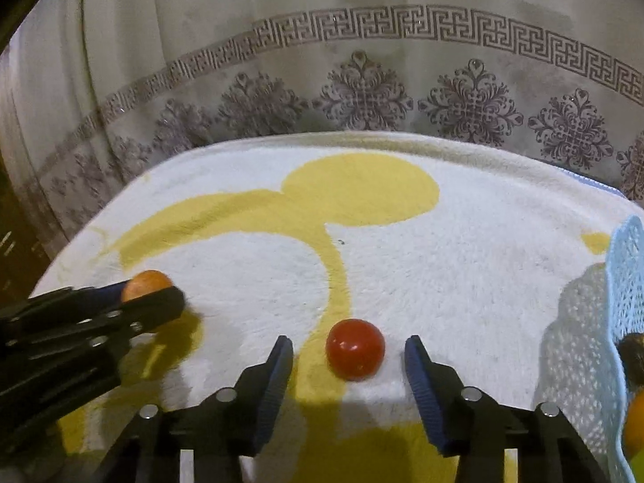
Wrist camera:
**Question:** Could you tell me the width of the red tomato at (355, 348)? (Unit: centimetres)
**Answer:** 2.7 centimetres

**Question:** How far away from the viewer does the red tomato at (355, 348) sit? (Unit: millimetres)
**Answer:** 115 millimetres

